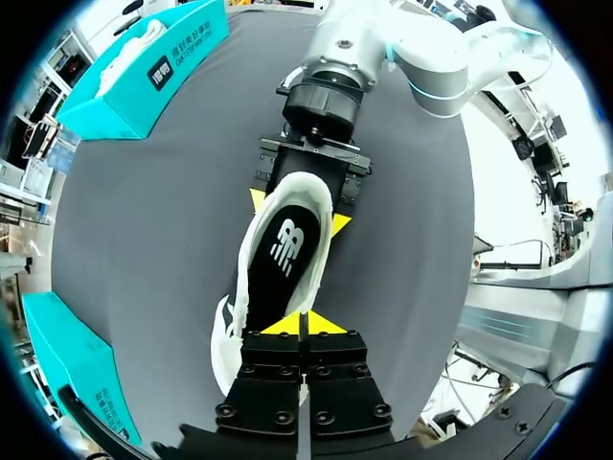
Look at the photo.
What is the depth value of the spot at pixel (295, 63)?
30.2 cm or so.

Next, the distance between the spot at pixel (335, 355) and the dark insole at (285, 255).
~16.3 cm

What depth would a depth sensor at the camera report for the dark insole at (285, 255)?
About 22.4 cm.

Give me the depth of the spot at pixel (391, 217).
That's 28.6 cm.

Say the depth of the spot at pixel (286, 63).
29.9 cm, roughly.

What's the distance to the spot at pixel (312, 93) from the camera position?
14.0 cm or so.

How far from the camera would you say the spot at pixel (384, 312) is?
About 27.0 cm.

